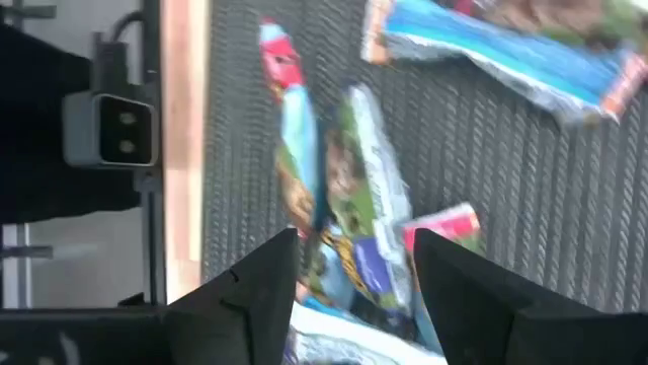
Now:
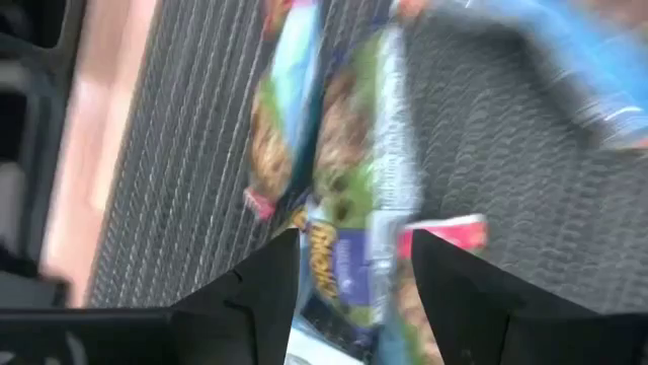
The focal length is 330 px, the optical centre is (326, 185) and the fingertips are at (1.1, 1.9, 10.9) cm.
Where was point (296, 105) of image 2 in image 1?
[305, 157]
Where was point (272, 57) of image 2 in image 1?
[281, 125]
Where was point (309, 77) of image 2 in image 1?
[310, 135]
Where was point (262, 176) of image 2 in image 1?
[294, 212]
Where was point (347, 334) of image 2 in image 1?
[382, 316]
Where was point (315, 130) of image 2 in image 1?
[323, 170]
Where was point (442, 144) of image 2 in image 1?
[426, 155]
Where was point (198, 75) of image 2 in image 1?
[240, 150]
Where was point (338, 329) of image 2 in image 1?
[374, 313]
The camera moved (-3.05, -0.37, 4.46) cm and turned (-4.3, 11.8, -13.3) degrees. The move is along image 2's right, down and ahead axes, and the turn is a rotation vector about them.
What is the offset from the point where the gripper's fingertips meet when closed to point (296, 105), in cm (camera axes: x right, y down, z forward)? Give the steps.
In image 1: (305, 157)
Lens distortion: small
Without the rotation = (305, 157) rotated by (4.3, -11.8, 13.3) degrees = (245, 118)
Parallax in x = 245 - 296 = -51 px
Pixels from centre = 245 - 326 = -81 px
Depth = (focal length * move right - pixels from centre * move ahead) / parallax = (330 * (-3.05) - (-81) * 4.46) / (-51) = (-1006.5 - (-361.26)) / (-51) = -645.24 / (-51) = 12.7 cm
Right of the camera = (x - centre x) * depth / focal length = (296 - 326) * 12.7 / 330 = -1.2 cm
Down from the camera = (y - centre y) * depth / focal length = (105 - 185) * 12.7 / 330 = -3.1 cm
Offset = (right, down, depth) - fingertips = (-1.2, -3.1, 12.7) - (1.1, 1.9, 10.9) = (-2.3, -5.0, 1.8) cm
Between the fingers? no
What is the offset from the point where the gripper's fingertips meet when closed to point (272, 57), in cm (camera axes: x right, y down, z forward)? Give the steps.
In image 1: (281, 125)
Lens distortion: small
Without the rotation = (281, 125) rotated by (4.3, -11.8, 13.3) degrees = (227, 78)
Parallax in x = 227 - 272 = -45 px
Pixels from centre = 227 - 326 = -99 px
Depth = (focal length * move right - pixels from centre * move ahead) / parallax = (330 * (-3.05) - (-99) * 4.46) / (-45) = (-1006.5 - (-441.54)) / (-45) = -564.96 / (-45) = 12.6 cm
Right of the camera = (x - centre x) * depth / focal length = (272 - 326) * 12.6 / 330 = -2.1 cm
Down from the camera = (y - centre y) * depth / focal length = (57 - 185) * 12.6 / 330 = -4.9 cm
Offset = (right, down, depth) - fingertips = (-2.1, -4.9, 12.6) - (1.1, 1.9, 10.9) = (-3.2, -6.8, 1.7) cm
Between the fingers? no
